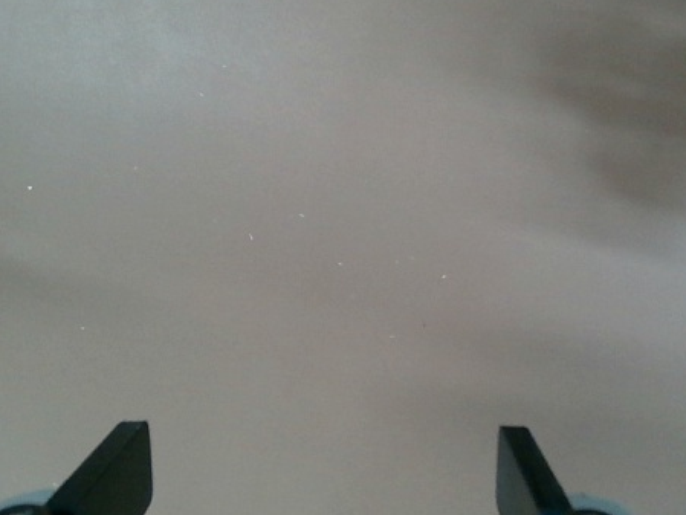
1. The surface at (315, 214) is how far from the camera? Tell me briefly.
Looks like 578 mm.
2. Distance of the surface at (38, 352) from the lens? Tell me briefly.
Maybe 614 mm.
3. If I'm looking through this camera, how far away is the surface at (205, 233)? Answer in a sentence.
Its depth is about 586 mm.
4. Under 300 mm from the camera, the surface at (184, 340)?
no
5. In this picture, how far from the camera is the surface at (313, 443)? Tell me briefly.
619 mm or so.
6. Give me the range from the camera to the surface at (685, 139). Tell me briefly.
Close to 551 mm.
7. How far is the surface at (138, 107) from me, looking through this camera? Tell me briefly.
Estimated at 567 mm.
